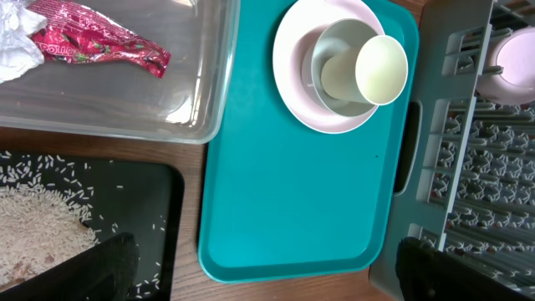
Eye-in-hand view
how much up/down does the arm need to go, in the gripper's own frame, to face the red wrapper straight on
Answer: Jog 5.7 cm up.
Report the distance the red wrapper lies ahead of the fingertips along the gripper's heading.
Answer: About 19.6 cm.
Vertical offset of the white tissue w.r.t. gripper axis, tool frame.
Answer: 7.0 cm up in the tool frame.
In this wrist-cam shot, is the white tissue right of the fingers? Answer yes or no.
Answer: no
